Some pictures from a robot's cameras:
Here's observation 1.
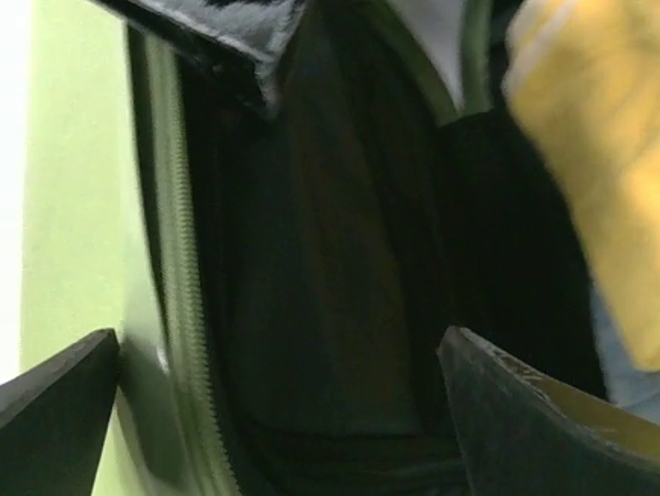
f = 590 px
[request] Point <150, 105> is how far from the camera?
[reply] Approximately 0.13 m.
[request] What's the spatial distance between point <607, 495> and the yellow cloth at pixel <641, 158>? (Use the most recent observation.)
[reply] 0.27 m or so.
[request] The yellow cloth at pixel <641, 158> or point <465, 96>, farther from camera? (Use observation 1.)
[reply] That's point <465, 96>.
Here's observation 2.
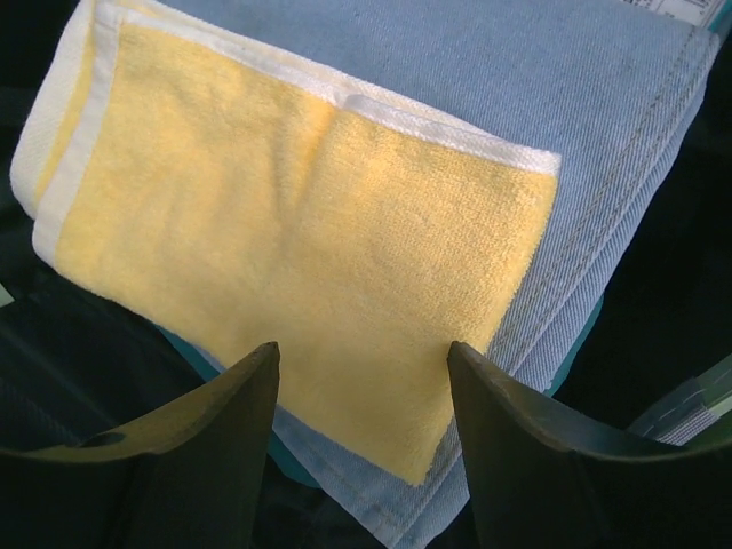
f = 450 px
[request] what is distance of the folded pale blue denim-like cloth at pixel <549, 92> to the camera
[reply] 0.15 m.
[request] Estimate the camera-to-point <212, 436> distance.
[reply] The depth is 0.08 m.
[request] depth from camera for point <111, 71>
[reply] Estimated at 0.20 m.
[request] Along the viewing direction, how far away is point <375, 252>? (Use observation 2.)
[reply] About 0.16 m from the camera.
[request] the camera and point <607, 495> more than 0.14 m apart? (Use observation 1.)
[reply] no
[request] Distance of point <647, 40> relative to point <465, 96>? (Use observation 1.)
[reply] Roughly 0.32 m.
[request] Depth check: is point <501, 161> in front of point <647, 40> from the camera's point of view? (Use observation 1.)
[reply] no
